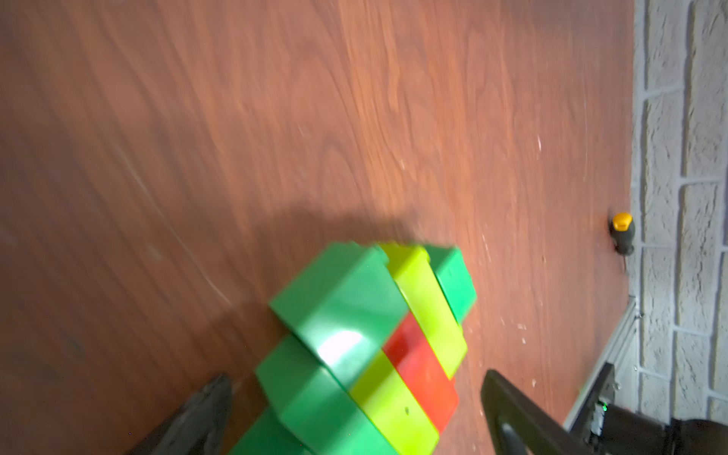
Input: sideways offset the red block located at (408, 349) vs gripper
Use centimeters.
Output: 1.9 cm right
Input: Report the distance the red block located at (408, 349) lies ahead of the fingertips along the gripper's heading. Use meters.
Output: 0.009 m
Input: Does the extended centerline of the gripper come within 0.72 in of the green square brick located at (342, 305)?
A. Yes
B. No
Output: B.
